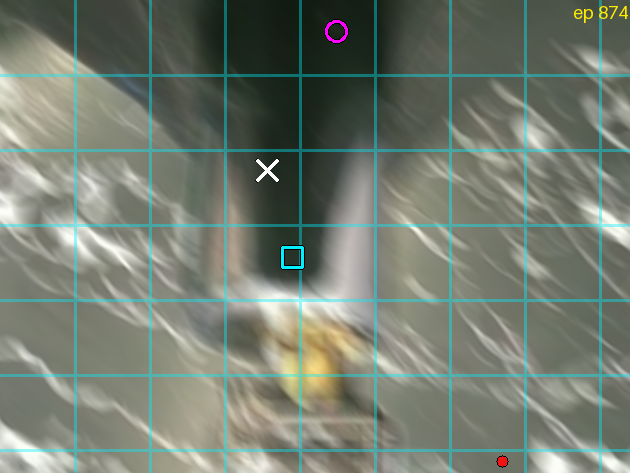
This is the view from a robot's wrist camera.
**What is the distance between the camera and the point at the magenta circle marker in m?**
0.10 meters or so.

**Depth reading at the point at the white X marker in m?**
Approximately 0.09 meters.

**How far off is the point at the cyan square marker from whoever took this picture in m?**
The point at the cyan square marker sits about 0.09 meters away.

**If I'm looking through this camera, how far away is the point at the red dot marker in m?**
Close to 0.40 meters.

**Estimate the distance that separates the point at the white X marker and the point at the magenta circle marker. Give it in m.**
About 0.02 meters.

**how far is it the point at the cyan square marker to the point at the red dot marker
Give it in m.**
That's roughly 0.34 meters.

